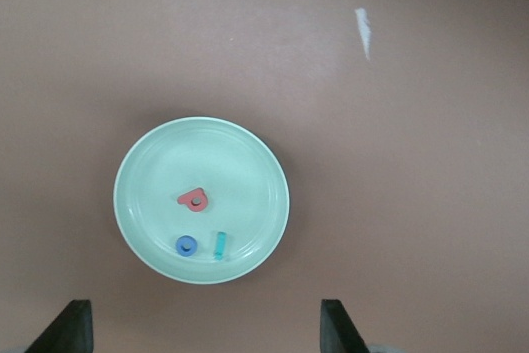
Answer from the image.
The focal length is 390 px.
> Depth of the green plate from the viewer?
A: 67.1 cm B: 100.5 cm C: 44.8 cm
C
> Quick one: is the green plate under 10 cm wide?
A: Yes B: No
B
